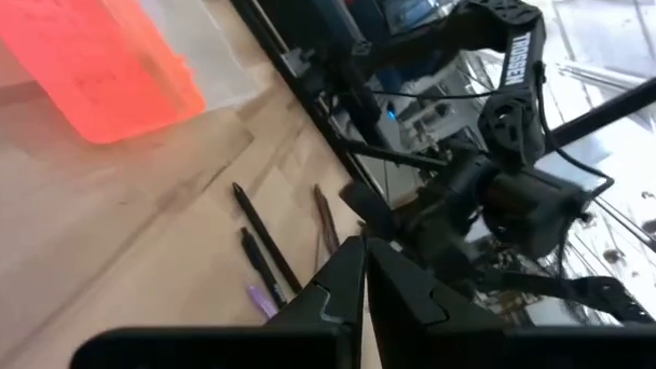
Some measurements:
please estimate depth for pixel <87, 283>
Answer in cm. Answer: approximately 18.7 centimeters
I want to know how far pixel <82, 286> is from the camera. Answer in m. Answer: approximately 0.183 meters
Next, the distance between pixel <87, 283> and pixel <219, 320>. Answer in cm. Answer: approximately 9.0 centimeters
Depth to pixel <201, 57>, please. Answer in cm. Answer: approximately 38.3 centimeters
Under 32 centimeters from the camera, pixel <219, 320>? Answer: yes
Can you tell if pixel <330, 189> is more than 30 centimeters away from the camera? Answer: yes
